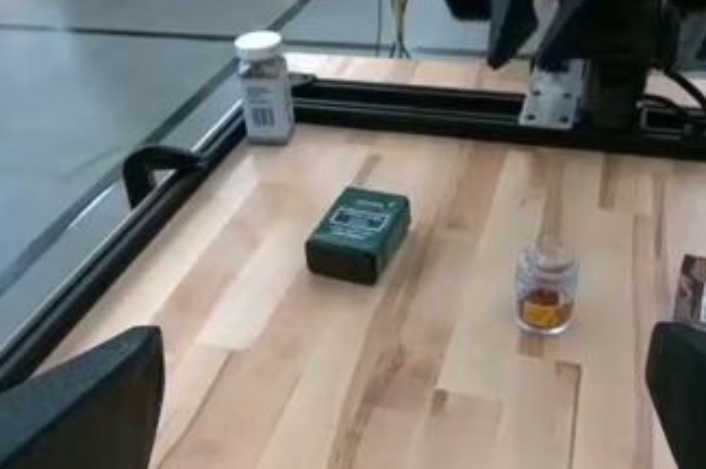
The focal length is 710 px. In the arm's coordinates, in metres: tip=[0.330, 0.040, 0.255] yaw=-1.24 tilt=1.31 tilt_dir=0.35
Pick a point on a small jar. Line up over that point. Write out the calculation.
Small jar: at (546, 268)
Spot straight below the gripper: below the picture
Gap right in the picture ≈ 0.104 m
Gap up in the picture ≈ 0.278 m
Picture right, in the arm's axes = (cos(yaw), sin(yaw)) = (cos(-1.24), sin(-1.24)) = (0.325, -0.946)
Picture up, in the arm's axes = (-sin(yaw), cos(yaw)) = (0.946, 0.325)
Move = gap right × picture right + gap up × picture up = 0.104 × (0.325, -0.946) + 0.278 × (0.946, 0.325) = (0.297, -0.008) m
Target = tip + move = (0.330, 0.040) + (0.297, -0.008) = (0.627, 0.032) m
Length of the move = √(0.297² + (-0.008)²) = 0.297 m
Lined up before the move (within 0.02 m)? 0.297 ≥ 0.02, so no
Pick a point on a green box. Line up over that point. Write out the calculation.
Green box: at (363, 226)
Spot straight below the gripper: below the picture
Gap right in the picture ≈ -0.013 m
Gap up in the picture ≈ 0.370 m
Picture right, in the arm's axes = (cos(yaw), sin(yaw)) = (cos(-1.24), sin(-1.24)) = (0.325, -0.946)
Picture up, in the arm's axes = (-sin(yaw), cos(yaw)) = (0.946, 0.325)
Move = gap right × picture right + gap up × picture up = -0.013 × (0.325, -0.946) + 0.370 × (0.946, 0.325) = (0.346, 0.133) m
Target = tip + move = (0.330, 0.040) + (0.346, 0.133) = (0.676, 0.173) m
Length of the move = √(0.346² + 0.133²) = 0.371 m
Lined up before the move (within 0.02 m)? 0.371 ≥ 0.02, so no
